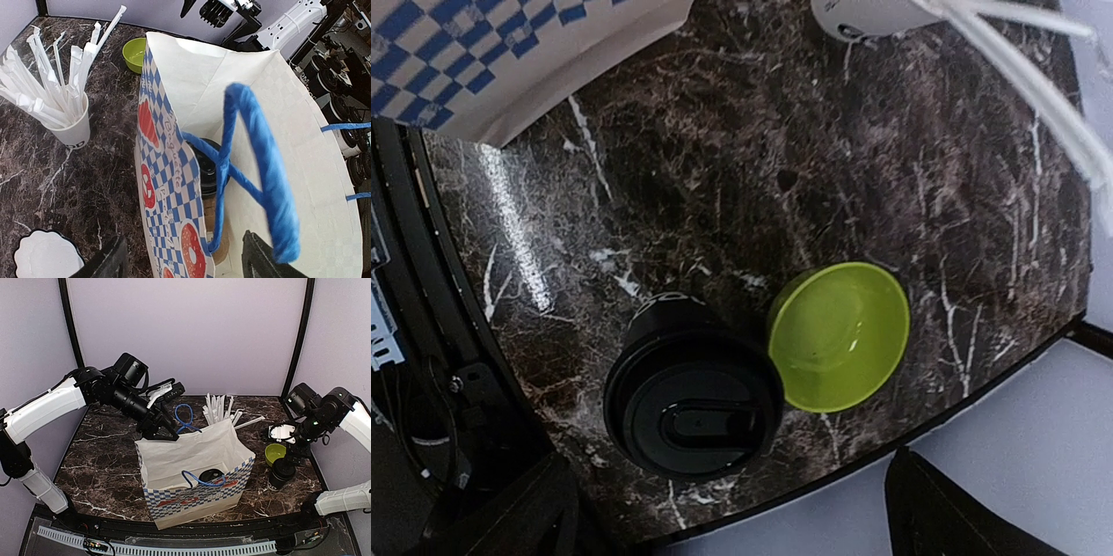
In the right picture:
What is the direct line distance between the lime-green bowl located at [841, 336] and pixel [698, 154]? 17.6cm.
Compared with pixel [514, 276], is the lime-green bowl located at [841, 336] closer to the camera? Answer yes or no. No.
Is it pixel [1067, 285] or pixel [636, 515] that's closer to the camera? Pixel [636, 515].
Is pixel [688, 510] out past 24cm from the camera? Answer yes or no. Yes.
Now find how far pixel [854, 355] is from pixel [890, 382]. 8.7cm.
